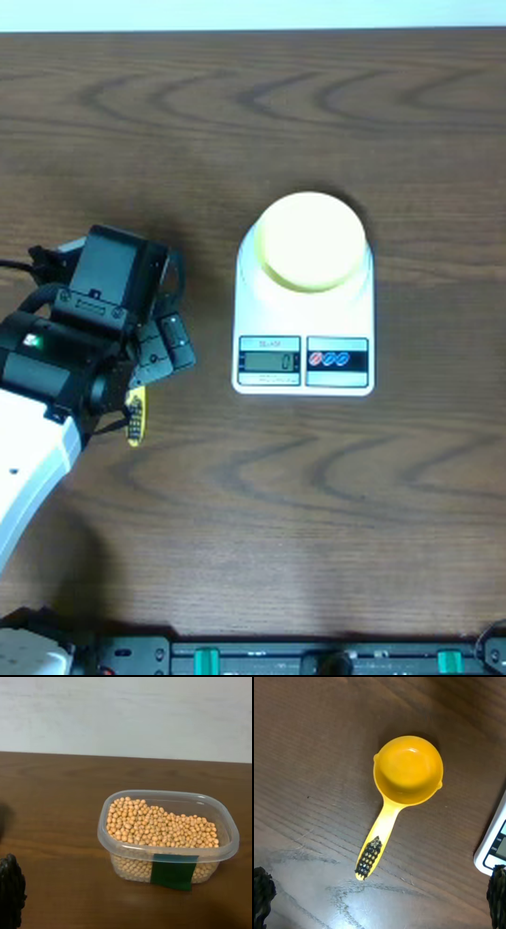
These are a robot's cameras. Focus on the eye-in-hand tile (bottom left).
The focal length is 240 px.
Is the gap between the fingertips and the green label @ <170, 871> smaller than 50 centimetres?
yes
